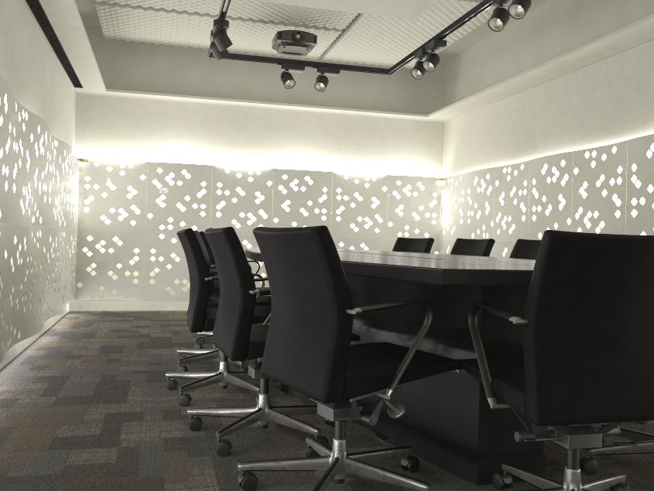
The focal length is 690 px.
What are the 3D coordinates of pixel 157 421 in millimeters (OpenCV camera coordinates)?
(-655, 681, 2696)

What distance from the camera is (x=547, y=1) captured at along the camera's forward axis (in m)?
5.37

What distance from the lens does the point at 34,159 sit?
13.4ft

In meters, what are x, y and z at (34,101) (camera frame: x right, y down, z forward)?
(-1.83, -0.91, 4.36)

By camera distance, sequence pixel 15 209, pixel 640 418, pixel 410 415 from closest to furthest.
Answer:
pixel 640 418
pixel 410 415
pixel 15 209

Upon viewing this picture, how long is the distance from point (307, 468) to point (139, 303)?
496 centimetres

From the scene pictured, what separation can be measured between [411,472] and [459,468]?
5.9 inches

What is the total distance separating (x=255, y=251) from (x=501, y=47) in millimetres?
3811

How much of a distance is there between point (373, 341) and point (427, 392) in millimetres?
379

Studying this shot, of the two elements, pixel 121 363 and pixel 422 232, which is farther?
pixel 422 232

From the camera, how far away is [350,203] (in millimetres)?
6960

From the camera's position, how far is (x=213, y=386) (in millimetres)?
3357

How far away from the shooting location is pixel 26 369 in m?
3.67

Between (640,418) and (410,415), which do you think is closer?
(640,418)

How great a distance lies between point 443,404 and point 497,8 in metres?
2.39

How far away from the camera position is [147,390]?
3234 millimetres

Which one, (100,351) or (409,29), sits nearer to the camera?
(100,351)

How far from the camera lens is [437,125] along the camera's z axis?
7.32m

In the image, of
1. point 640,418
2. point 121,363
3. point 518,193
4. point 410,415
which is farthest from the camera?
point 518,193

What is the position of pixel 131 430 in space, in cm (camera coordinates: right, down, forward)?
(-72, 68, 257)

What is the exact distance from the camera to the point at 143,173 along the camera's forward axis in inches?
255

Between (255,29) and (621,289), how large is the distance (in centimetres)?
486

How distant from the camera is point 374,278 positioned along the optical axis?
2593 mm
